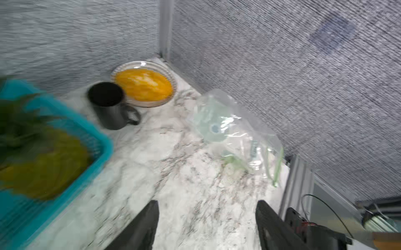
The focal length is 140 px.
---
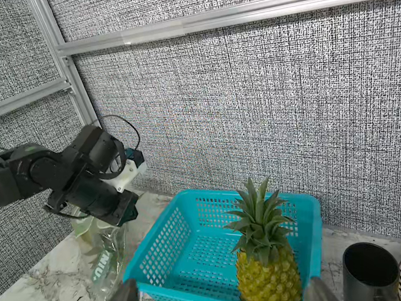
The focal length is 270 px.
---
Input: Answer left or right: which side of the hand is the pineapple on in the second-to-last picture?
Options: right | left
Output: left
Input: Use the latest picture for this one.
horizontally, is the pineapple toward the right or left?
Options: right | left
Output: right
